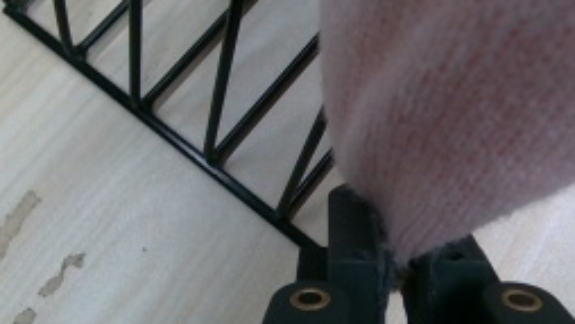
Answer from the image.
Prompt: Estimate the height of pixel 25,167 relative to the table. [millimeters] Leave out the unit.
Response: 0

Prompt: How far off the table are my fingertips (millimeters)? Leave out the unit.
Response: 59

